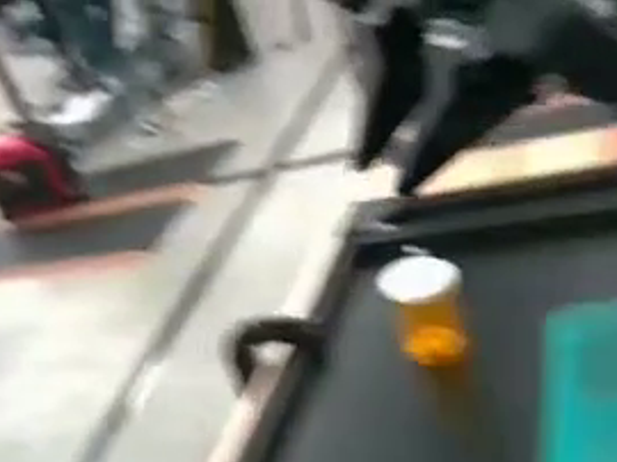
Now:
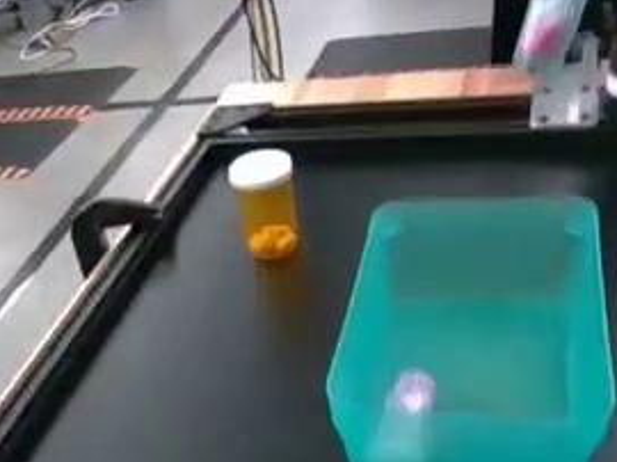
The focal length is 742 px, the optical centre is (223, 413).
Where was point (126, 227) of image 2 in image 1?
[281, 342]
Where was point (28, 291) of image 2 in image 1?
[160, 372]
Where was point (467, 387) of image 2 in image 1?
out of view
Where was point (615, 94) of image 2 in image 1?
out of view
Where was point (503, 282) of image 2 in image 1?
out of view
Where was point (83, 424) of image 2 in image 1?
out of view
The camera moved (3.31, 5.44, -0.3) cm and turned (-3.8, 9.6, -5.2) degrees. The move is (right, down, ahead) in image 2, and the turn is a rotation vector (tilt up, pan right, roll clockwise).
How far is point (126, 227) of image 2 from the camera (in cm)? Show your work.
In image 1: (281, 342)
Lens distortion: small
With the camera's turn undone = (281, 342) rotated by (3.8, -9.6, 5.2) degrees = (165, 292)
Disparity in y = 292 - 227 = 65 px
Pixels from centre = 292 - 413 = -121 px
Depth = (focal length * move down - pixels from centre * move ahead) / disparity = (742 * 5.44 - (-121) * (-0.3)) / 65 = (4036.48 - 36.3) / 65 = 4000.18 / 65 = 61.5 cm
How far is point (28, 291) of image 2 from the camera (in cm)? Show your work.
In image 1: (160, 372)
Lens distortion: small
With the camera's turn undone = (160, 372) rotated by (3.8, -9.6, 5.2) degrees = (38, 309)
Disparity in y = 309 - 291 = 18 px
Pixels from centre = 309 - 413 = -104 px
Depth = (focal length * move down - pixels from centre * move ahead) / disparity = (742 * 5.44 - (-104) * (-0.3)) / 18 = (4036.48 - 31.2) / 18 = 4005.28 / 18 = 222.5 cm
